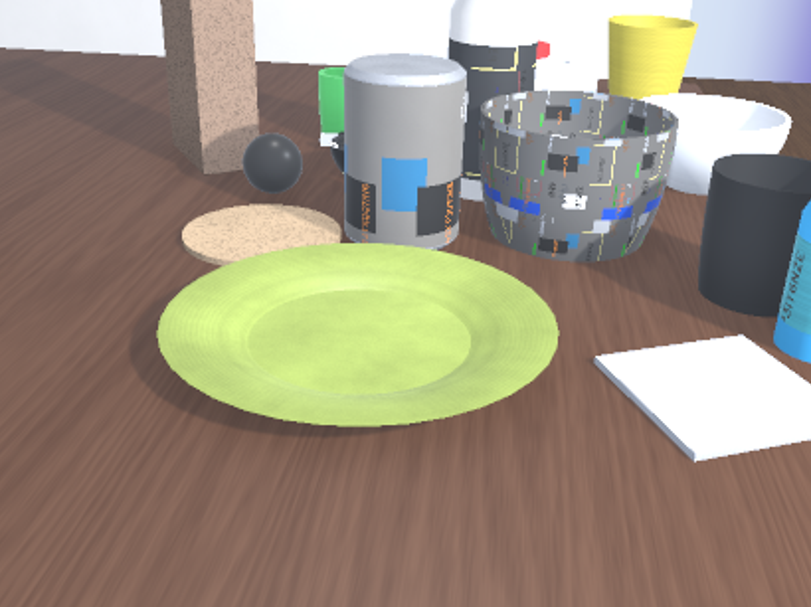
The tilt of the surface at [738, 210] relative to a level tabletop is 89°.
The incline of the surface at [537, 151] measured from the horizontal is 89°.
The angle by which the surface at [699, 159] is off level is 68°.
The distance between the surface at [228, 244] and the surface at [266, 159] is 3.8 inches.
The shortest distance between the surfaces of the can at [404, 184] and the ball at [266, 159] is 2.5 inches.
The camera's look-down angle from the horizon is 26°.
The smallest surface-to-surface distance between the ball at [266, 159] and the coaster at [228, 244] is 0.8 inches.
